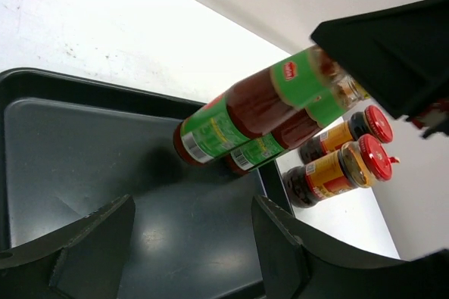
To reach the black tray at <70, 157>, the hand has to go left.
Depth-wise, along the approach, the black tray at <70, 157> lies in front of the fingers by 9.3 cm.
For alignment with the slim dark bottle at <246, 107>, the direction of travel is right.
Only counting the approach direction, the slim dark bottle at <246, 107> is forward of the fingertip plane by 10.9 cm.
